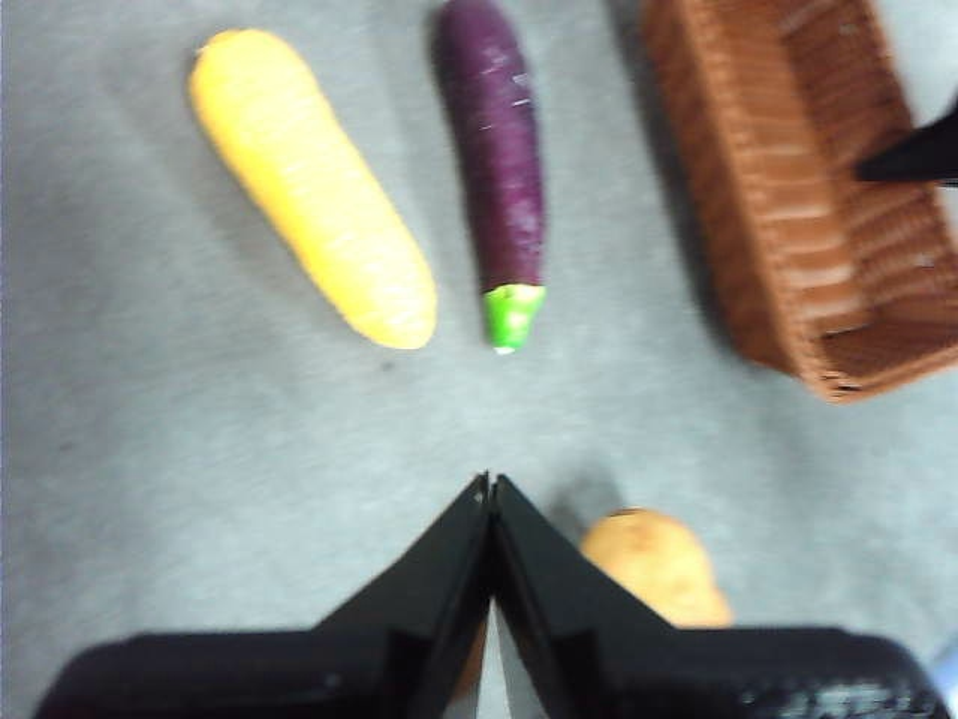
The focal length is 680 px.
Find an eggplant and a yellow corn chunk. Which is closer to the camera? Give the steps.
Eggplant: at (484, 75), depth ~ 30.7 cm
Yellow corn chunk: at (267, 119), depth ~ 24.9 cm
Depths: 24.9 < 30.7
Closer: yellow corn chunk
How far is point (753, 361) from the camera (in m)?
0.38
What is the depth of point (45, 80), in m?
0.24
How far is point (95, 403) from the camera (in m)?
0.23
